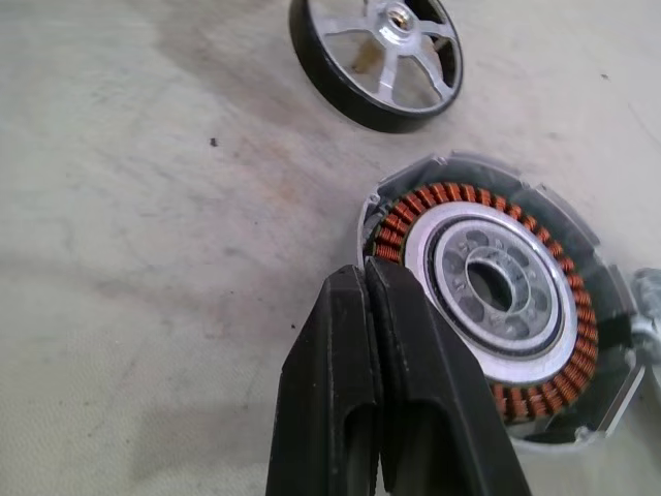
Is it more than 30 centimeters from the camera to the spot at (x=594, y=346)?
nope

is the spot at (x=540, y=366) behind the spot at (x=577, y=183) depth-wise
nope

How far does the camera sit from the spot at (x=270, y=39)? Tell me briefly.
The spot at (x=270, y=39) is at a depth of 16 centimeters.

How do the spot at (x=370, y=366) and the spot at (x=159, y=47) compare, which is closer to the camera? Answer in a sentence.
Of the spot at (x=370, y=366) and the spot at (x=159, y=47), the shallower in depth is the spot at (x=370, y=366).

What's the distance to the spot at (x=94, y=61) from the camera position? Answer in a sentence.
The z-distance from the camera to the spot at (x=94, y=61) is 13 centimeters.

